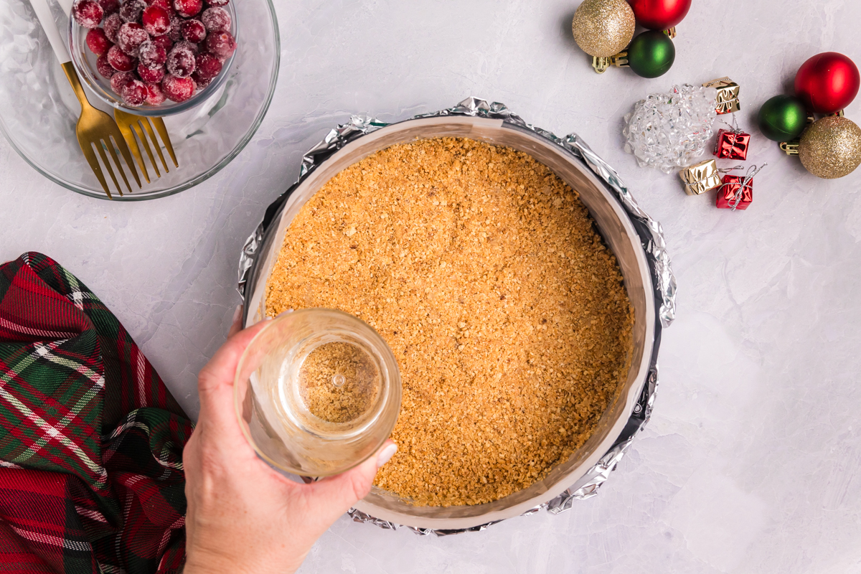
distance from the clear glass ornament near column 671, row 128 to the clear glass tumbler near column 318, row 392 is roughly 25 cm
The camera's distance to the clear glass ornament near column 671, row 128 comes out to 39 cm.
In camera coordinates, the foil collar around pan near column 620, row 194 has a depth of 37 cm.
Measured from the camera, the clear glass tumbler near column 318, row 392 is 37 cm away.
The spot at column 796, row 242 lies at roughly 43 cm from the camera.
The spot at column 301, row 110 has a depth from the camera of 41 cm.
The direct distance between the foil collar around pan near column 620, row 194 and the spot at column 258, row 171 works out to 21 cm.
